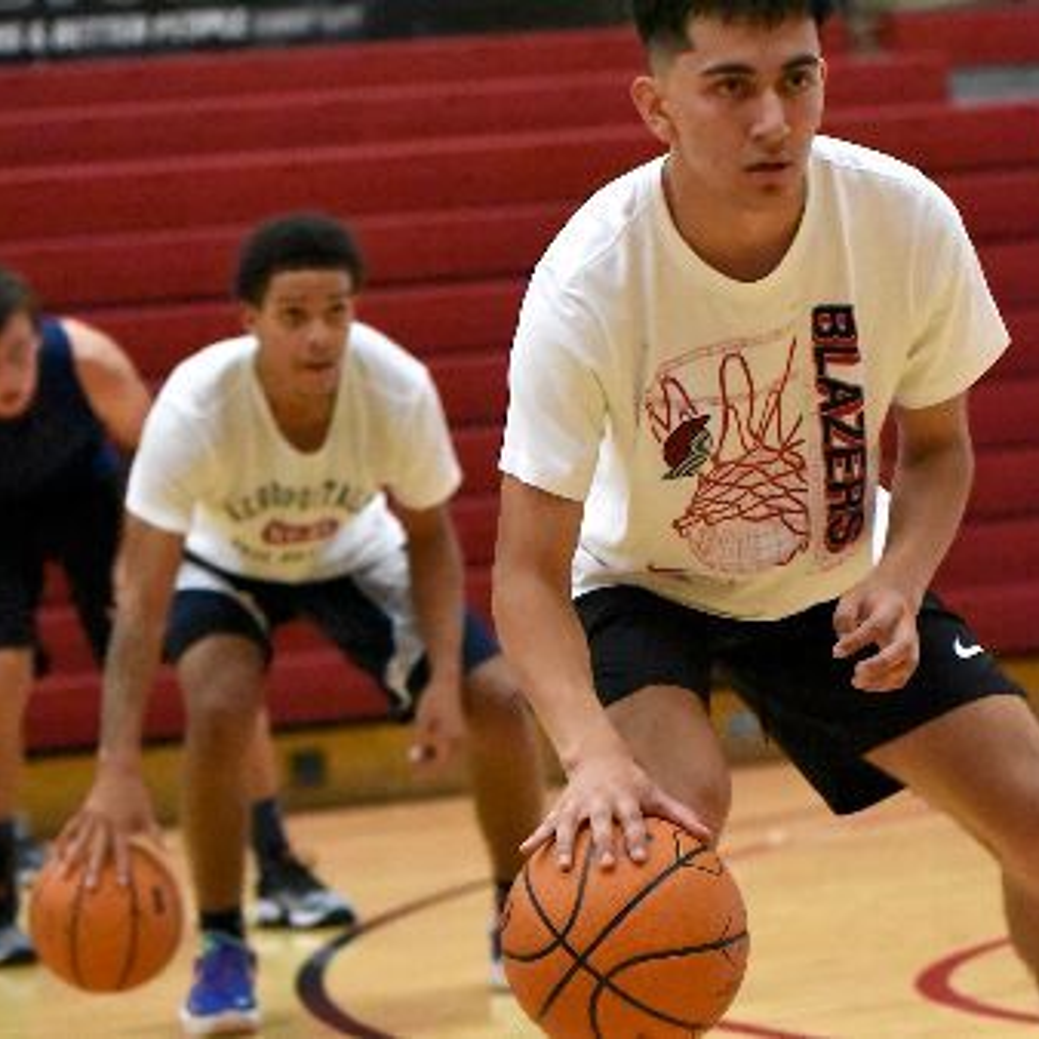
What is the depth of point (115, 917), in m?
5.465
